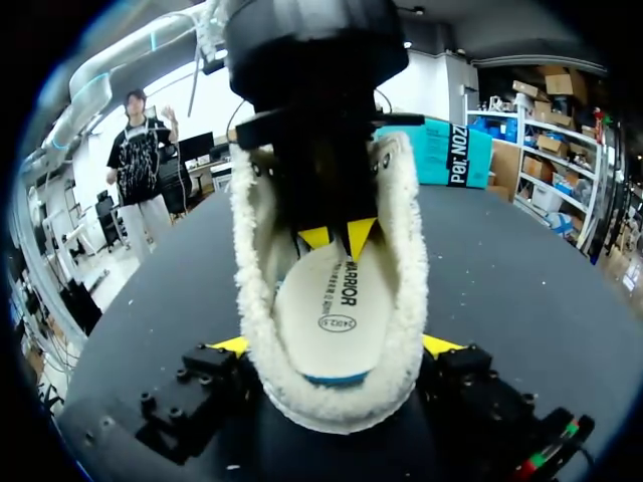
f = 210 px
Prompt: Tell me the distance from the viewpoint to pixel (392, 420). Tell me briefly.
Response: I'd say 2.9 inches.

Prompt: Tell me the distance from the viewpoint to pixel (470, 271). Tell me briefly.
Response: I'd say 6.2 inches.

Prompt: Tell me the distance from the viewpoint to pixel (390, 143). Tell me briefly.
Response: I'd say 4.2 inches.

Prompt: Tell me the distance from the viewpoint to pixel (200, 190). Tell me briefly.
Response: I'd say 84.5 inches.

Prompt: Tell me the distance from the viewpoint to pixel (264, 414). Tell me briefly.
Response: I'd say 3.0 inches.

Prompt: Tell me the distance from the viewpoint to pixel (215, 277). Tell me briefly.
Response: I'd say 6.6 inches.

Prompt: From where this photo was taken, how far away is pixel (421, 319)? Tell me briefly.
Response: Looks like 2.7 inches.

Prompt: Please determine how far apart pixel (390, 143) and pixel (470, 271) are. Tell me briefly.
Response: Around 5.1 inches, point to point.

